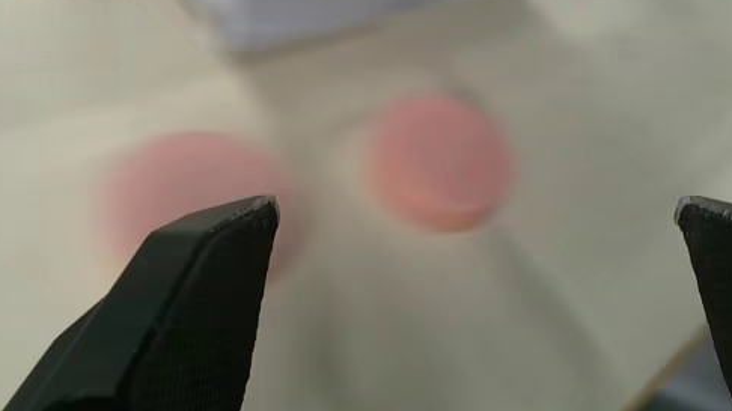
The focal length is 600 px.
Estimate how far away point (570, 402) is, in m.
0.191
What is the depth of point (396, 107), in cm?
23.4
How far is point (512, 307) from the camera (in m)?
0.205
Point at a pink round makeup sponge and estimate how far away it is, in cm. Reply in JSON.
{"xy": [443, 167], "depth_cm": 22.2}
